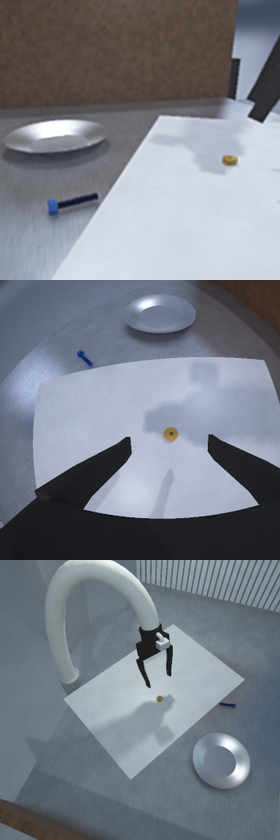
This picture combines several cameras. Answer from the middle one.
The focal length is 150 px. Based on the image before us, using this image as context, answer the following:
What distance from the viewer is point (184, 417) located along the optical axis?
0.266 meters

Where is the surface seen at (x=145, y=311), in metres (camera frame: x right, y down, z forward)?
(0.002, -0.311, 0.343)

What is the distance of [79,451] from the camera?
0.279m

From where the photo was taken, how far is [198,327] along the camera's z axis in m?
0.313

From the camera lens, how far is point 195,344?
0.302 meters

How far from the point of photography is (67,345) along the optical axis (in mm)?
354

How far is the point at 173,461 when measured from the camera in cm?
25.2

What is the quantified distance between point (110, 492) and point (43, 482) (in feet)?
0.569

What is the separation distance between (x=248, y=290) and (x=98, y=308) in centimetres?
54.3

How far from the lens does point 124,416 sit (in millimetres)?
282

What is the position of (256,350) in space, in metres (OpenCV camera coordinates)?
(0.316, -0.199, 0.280)

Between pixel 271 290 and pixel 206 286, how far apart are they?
0.266 metres

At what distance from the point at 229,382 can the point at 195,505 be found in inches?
10.52

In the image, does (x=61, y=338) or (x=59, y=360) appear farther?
(x=61, y=338)

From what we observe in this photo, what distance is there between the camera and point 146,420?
0.901ft

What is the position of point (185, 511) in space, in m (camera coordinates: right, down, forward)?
(0.078, 0.172, 0.227)

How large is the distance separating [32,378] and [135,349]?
12.47 inches

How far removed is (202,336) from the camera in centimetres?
30.6

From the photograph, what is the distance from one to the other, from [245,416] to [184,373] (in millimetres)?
162
